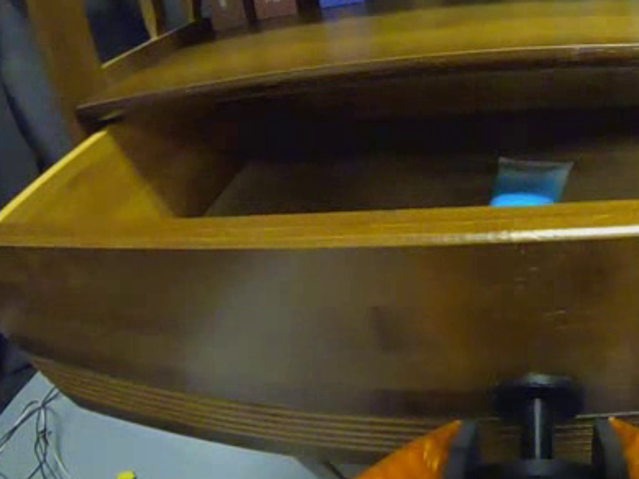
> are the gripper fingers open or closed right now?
It's hard to tell, since only the tips of the gripper show at the bottom edge around the dark knob.
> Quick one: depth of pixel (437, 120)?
40.8 centimeters
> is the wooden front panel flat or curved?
The wooden front panel looks curved, bowing outward.
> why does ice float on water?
Ice floats because it is less dense than liquid water.
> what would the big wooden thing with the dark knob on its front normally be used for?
storing things
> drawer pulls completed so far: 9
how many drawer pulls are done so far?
9 drawer pulls have been completed so far.
